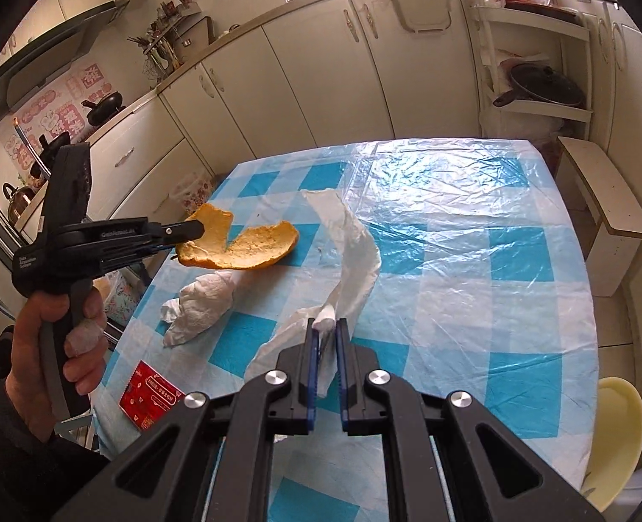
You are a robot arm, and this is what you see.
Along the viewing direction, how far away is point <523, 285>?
14.9 centimetres
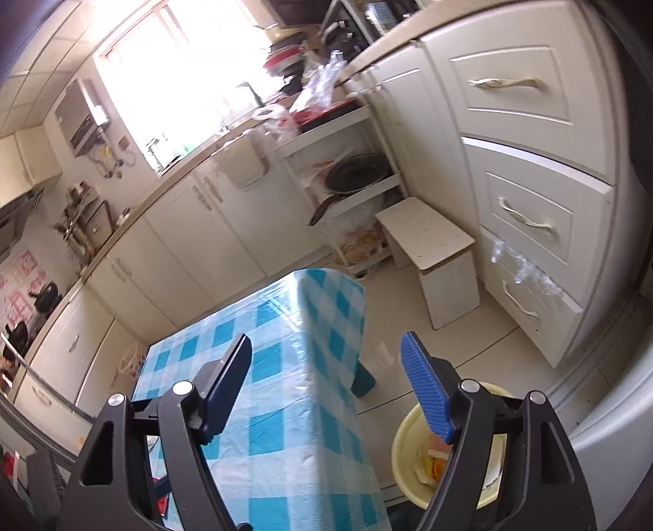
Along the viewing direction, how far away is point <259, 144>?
87.3 centimetres
